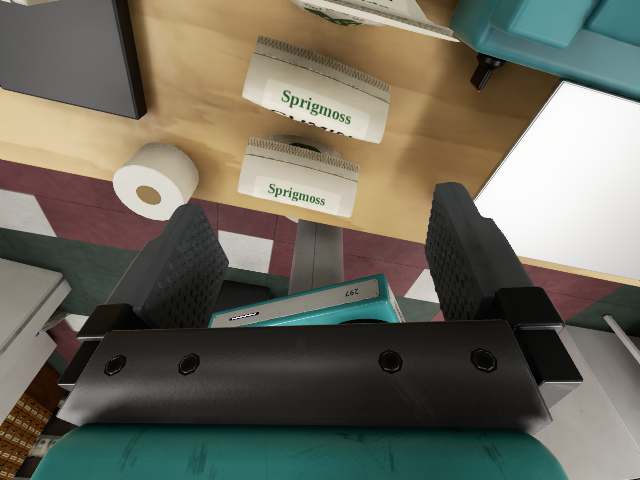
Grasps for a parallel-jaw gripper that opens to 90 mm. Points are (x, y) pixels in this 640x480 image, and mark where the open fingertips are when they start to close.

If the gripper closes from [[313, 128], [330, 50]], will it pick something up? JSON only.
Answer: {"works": true}

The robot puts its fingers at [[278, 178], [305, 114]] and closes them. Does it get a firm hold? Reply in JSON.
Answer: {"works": false, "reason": "finger_hits_object"}

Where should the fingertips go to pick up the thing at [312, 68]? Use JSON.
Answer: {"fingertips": [[301, 133], [338, 41]]}

